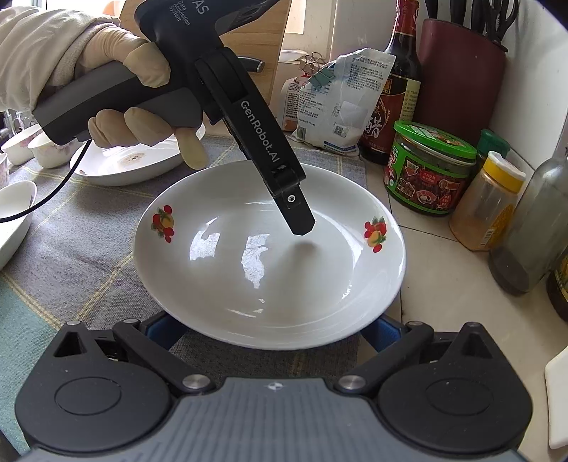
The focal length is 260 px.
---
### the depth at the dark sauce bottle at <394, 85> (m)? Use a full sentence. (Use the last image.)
From the lens, the dark sauce bottle at <394, 85> is about 0.256 m away.

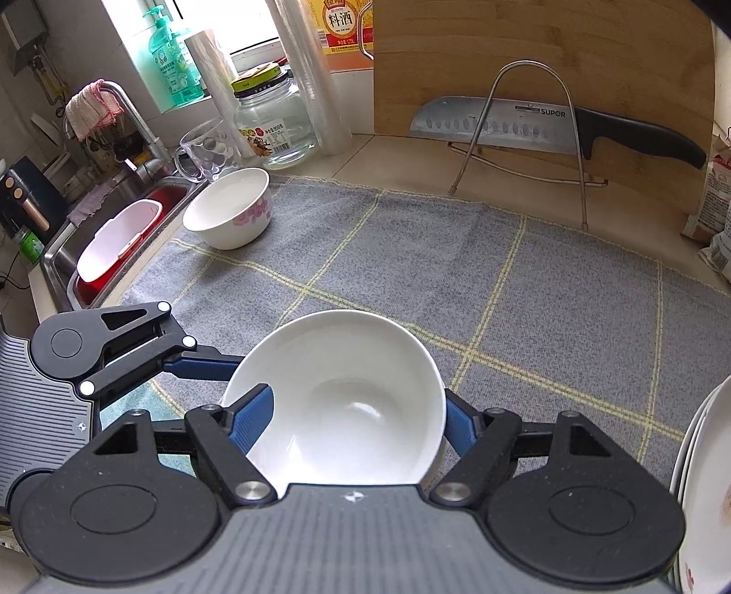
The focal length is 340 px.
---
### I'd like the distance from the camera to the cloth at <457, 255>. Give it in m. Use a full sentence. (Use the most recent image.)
The z-distance from the camera to the cloth at <457, 255> is 0.280 m.

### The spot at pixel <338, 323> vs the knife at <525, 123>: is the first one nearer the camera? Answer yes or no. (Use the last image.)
yes

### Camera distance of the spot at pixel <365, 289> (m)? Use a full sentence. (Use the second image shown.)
The spot at pixel <365, 289> lies at roughly 0.289 m from the camera.

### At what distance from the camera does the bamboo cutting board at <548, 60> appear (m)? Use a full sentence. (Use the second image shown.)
From where the picture was taken, the bamboo cutting board at <548, 60> is about 0.199 m away.

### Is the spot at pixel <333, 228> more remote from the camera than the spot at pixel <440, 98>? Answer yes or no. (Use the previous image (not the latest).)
no

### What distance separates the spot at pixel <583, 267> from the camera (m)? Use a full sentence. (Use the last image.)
Seen from the camera, the spot at pixel <583, 267> lies at a depth of 0.243 m.

